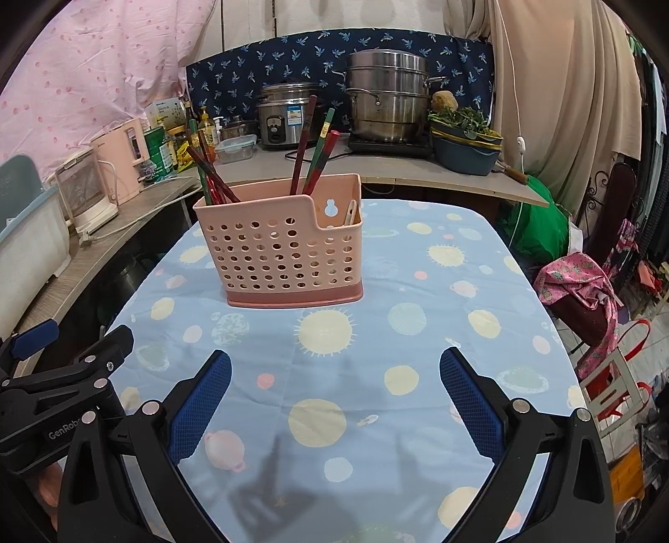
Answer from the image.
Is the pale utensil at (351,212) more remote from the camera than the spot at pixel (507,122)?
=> no
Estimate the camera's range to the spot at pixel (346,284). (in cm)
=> 31.8
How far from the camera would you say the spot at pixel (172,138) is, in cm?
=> 81.1
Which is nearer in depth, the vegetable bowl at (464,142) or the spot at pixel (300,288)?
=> spot at pixel (300,288)
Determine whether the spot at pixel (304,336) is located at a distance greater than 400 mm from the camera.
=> no
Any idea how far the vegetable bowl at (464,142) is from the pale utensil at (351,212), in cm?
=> 52.6
